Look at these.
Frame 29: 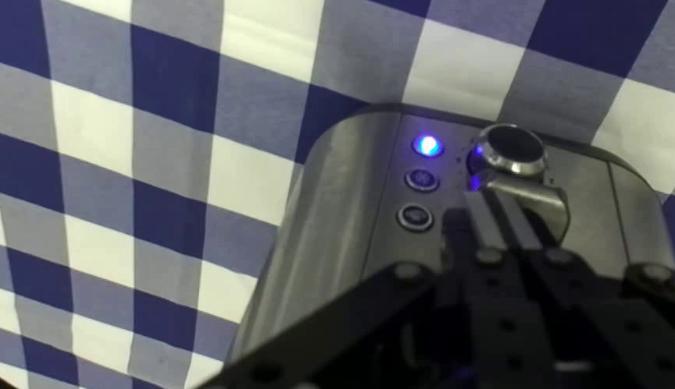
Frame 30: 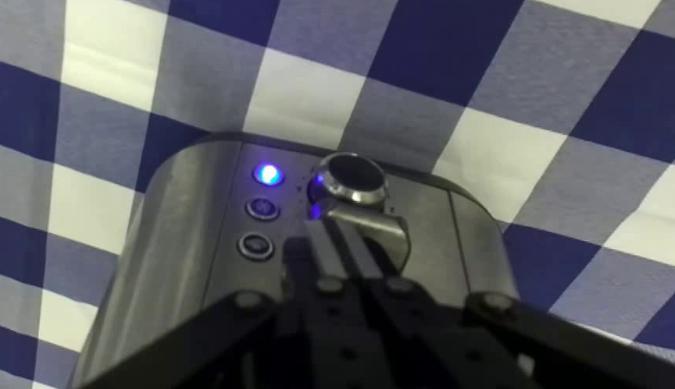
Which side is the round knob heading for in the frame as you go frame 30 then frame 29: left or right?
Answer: Right
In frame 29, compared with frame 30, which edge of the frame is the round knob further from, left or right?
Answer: Left
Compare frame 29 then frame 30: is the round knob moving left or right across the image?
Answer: Left
